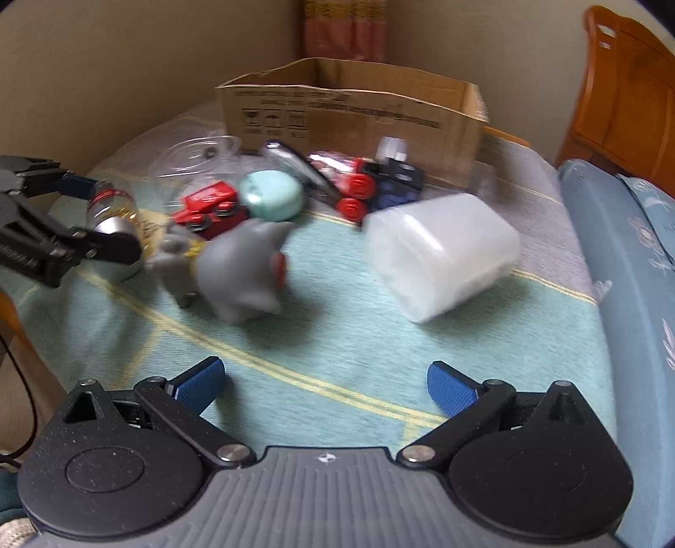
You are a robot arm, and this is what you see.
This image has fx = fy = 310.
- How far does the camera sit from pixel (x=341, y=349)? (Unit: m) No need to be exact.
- Depth: 0.16 m.
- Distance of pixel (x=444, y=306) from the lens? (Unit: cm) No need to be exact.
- The depth is 16 cm.
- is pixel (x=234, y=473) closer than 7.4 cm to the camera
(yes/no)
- yes
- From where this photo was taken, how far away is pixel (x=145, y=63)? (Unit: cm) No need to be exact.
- Approximately 36 cm.
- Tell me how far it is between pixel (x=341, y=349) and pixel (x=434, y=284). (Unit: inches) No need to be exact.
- 2 in
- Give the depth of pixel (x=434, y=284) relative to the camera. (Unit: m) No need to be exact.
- Maybe 0.15 m.
